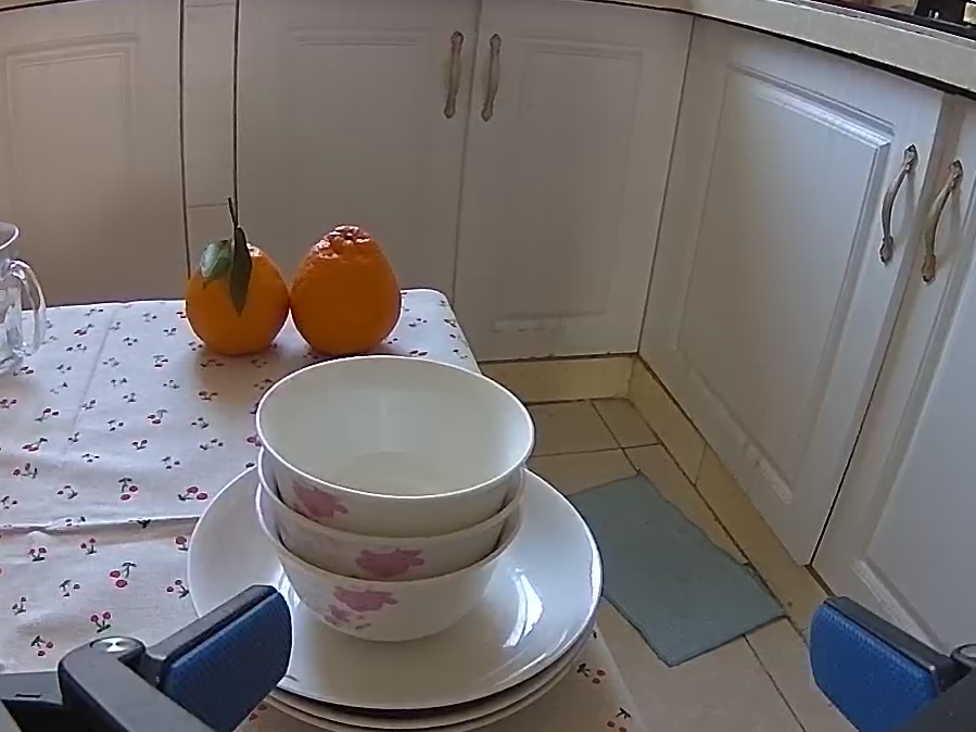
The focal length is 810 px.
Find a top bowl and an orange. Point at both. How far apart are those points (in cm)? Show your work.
Top bowl: at (366, 443), depth ≈ 34.1 cm
Orange: at (342, 287), depth ≈ 55.2 cm
Offset across the image ≈ 12.2 cm
Depth offset = 55.2 − 34.1 = 21.1 cm
Distance = √(offset across the image² + depth offset²) = √(12.2² + 21.1²) = 24.4 cm
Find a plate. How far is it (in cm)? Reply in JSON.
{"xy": [541, 595], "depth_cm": 35.9}
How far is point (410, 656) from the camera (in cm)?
32.4
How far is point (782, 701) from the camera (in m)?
1.030
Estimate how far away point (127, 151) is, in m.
1.110
